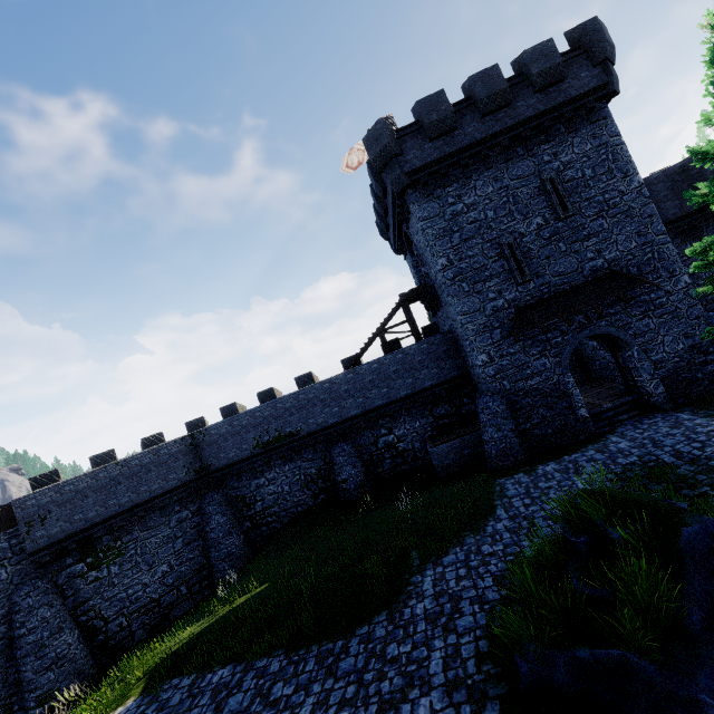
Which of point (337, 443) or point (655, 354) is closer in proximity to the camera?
point (655, 354)

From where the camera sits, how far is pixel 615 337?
53.5 ft

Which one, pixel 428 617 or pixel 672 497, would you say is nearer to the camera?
pixel 428 617

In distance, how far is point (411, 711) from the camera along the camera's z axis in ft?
19.5

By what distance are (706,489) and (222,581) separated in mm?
21293

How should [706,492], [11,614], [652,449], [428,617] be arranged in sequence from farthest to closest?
1. [11,614]
2. [652,449]
3. [706,492]
4. [428,617]

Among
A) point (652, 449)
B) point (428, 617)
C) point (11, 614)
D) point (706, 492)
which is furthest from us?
point (11, 614)

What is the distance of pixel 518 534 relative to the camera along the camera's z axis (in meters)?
10.3

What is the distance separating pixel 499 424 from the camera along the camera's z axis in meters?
16.1

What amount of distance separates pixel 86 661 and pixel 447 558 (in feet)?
57.9

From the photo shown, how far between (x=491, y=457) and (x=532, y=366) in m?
4.61

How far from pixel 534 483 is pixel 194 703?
38.7 feet

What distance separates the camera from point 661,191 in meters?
18.3

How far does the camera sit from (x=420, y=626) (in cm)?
805

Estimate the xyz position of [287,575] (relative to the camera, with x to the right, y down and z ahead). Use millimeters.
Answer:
(-2681, 8386, 13727)

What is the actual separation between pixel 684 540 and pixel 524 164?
16415 millimetres

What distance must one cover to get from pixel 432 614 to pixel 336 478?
12.3 m

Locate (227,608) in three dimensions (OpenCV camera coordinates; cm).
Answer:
(-483, 934, 1326)

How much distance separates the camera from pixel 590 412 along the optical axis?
16.8 metres

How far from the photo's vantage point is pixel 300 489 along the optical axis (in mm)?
21203

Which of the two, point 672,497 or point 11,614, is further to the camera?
point 11,614

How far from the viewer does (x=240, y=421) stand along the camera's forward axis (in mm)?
21203

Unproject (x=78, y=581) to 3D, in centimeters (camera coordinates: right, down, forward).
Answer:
(-1355, 1094, 1738)
